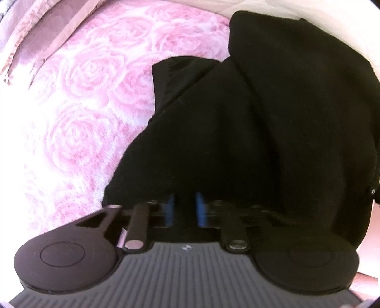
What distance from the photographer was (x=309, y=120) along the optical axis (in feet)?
0.431

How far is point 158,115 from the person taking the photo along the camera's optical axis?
7.32 inches

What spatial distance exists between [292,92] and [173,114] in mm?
119

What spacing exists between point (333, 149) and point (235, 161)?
97 millimetres

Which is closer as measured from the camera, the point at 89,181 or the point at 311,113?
the point at 311,113

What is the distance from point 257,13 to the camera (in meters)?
0.176

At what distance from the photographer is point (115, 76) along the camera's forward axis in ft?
0.824

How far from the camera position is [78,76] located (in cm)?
25.1

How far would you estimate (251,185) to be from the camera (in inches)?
5.59

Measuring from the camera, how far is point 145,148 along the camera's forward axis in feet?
0.567

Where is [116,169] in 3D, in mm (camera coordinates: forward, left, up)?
(182, 77, -16)

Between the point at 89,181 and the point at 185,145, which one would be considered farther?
the point at 89,181

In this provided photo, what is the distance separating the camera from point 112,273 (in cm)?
4.5

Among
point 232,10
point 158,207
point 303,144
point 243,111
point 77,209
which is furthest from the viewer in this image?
point 232,10

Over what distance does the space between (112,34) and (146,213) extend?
36.2 centimetres

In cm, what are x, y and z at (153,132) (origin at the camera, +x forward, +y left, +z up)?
(17.5, 3.5, 2.1)

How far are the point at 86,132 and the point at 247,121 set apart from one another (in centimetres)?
21.1

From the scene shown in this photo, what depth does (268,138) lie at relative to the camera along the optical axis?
0.142m

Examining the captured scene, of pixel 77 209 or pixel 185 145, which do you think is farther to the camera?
pixel 77 209

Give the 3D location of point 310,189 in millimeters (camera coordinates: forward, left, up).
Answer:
(123, -101, -29)

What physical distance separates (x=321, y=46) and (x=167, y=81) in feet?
0.708

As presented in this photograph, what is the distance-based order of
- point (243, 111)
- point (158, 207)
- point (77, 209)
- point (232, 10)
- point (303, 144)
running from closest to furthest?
point (158, 207)
point (303, 144)
point (243, 111)
point (77, 209)
point (232, 10)

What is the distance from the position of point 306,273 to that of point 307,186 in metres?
0.104
